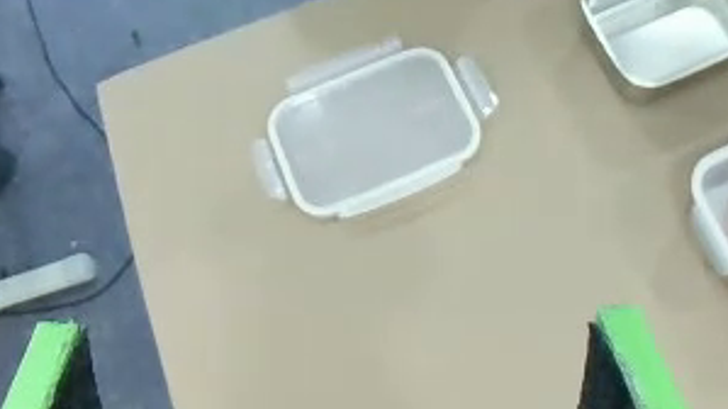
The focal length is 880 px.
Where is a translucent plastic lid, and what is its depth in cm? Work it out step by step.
Pixel: (383, 122)
Edges: (260, 172), (487, 85)
Apparent span = √((487 − 260)² + (172 − 85)²) = 243 px
Physical span ≈ 23.2 cm
Distance from the camera = focal length × physical span ÷ apparent span = 880 × 23.2 ÷ 243 = 84.0 cm
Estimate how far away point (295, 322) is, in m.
0.763
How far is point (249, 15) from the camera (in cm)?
198.2
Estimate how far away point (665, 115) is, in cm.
80.2
